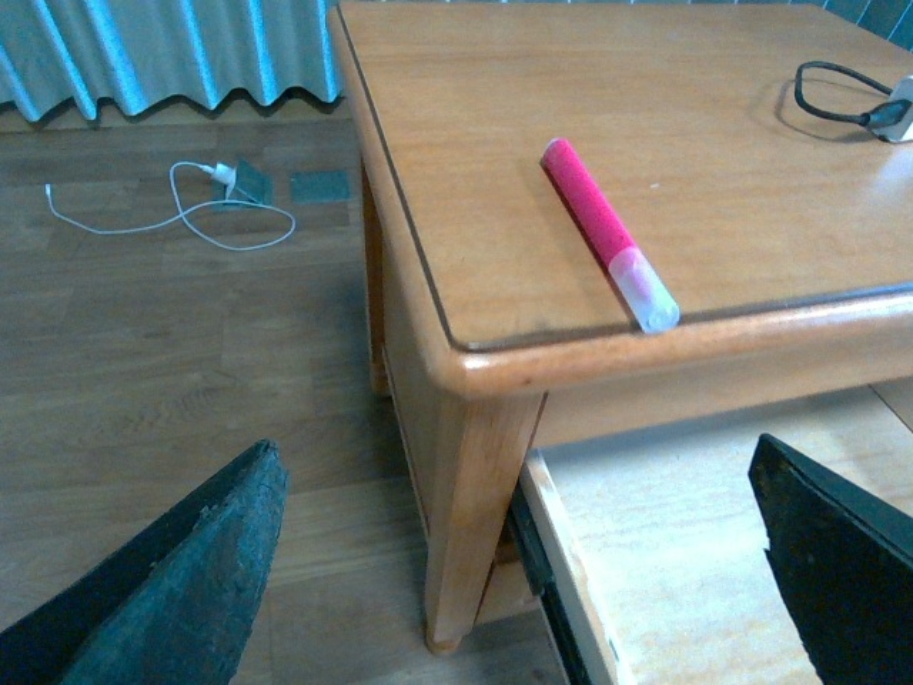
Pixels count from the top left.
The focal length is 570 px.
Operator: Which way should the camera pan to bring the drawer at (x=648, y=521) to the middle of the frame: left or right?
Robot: Right
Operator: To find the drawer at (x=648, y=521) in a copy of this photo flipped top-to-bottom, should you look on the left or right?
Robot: Right
